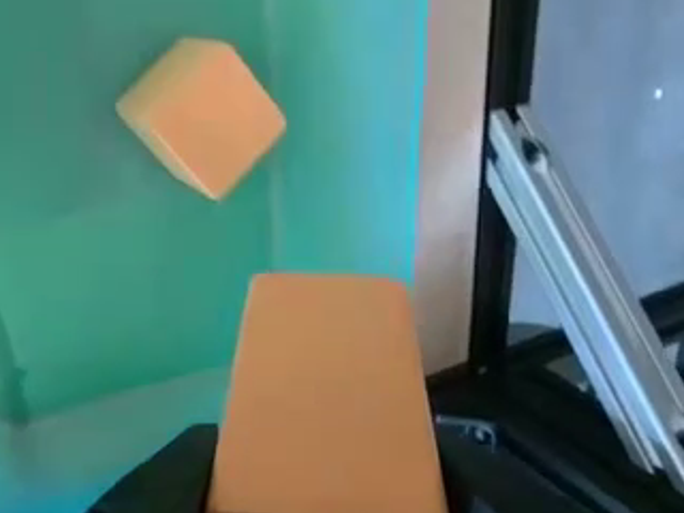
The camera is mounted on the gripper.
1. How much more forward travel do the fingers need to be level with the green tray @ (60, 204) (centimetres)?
11.2 centimeters
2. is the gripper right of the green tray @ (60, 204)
Yep
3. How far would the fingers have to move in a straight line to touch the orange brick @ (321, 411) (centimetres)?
1.6 centimeters
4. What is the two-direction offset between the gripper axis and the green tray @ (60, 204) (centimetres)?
6.9 centimeters to the left, 2.3 centimeters up
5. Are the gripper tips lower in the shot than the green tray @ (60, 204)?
Yep
